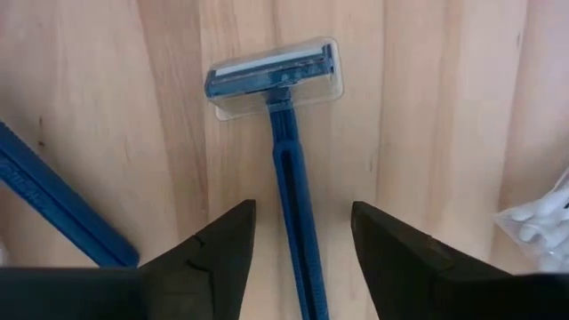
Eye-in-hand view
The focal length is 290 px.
<question>Verify: TCP axis passes within 2 cm of the razor located at (284, 124). True or false?</question>
<answer>false</answer>
<question>What distance along the pointing axis separates the jaws from the razor located at (284, 124)?</question>
<answer>To be level with the razor located at (284, 124), the gripper must still advance 0.5 cm.</answer>
